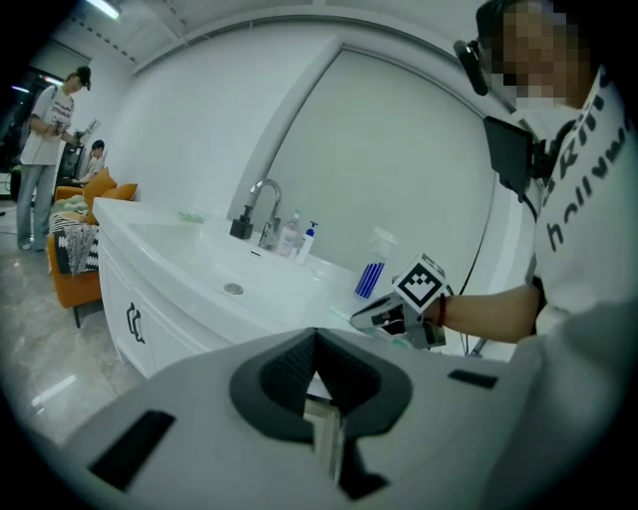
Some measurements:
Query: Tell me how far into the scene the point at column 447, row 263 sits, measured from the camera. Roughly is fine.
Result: around 83 cm
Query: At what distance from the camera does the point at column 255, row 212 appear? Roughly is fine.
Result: around 83 cm
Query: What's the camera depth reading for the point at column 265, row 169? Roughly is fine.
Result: around 79 cm
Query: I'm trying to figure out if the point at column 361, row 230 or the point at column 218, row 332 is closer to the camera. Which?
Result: the point at column 218, row 332
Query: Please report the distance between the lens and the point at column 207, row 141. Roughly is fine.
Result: around 63 cm
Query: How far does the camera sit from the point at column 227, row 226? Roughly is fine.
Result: around 62 cm
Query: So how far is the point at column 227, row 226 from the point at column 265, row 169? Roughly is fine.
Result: around 42 cm
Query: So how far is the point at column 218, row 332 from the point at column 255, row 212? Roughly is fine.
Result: around 79 cm
